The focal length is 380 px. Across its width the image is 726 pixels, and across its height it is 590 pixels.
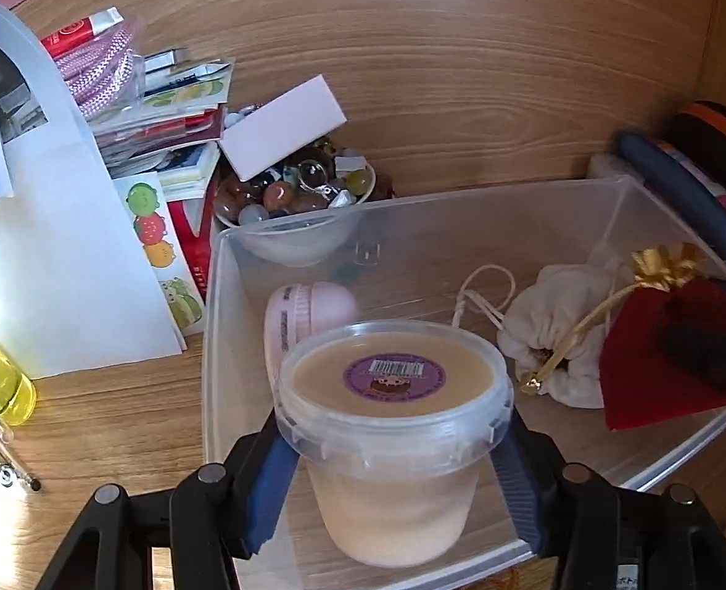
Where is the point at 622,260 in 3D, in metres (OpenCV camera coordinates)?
(0.182, -0.026, 0.222)

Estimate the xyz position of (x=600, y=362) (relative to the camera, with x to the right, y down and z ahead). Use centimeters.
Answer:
(10.2, 2.9, 13.8)

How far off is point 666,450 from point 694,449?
0.302ft

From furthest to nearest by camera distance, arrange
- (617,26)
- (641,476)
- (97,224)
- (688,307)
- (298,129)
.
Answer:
(617,26) > (298,129) > (97,224) > (688,307) > (641,476)

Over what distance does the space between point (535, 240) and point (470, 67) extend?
0.156 metres

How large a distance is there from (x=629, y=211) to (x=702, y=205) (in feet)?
0.412

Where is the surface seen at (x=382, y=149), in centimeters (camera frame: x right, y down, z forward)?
(1.5, -11.9, 29.6)

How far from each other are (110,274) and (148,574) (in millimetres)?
160

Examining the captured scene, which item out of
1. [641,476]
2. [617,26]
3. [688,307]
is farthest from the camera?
[617,26]

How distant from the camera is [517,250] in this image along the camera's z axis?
0.224 m

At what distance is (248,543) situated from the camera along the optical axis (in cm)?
6.5

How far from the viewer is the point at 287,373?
0.324 ft

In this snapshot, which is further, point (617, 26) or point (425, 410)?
point (617, 26)

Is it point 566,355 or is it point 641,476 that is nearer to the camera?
point 641,476

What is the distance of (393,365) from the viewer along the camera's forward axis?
10.2cm

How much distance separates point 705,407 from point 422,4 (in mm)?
296

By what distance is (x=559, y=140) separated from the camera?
0.318 m

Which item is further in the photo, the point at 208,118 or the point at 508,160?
the point at 508,160

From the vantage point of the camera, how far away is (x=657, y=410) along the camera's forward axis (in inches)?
4.16

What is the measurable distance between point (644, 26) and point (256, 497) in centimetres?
46.1

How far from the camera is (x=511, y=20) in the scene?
229 millimetres

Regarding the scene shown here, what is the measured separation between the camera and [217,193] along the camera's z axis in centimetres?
21.8

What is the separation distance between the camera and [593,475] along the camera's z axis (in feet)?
0.218
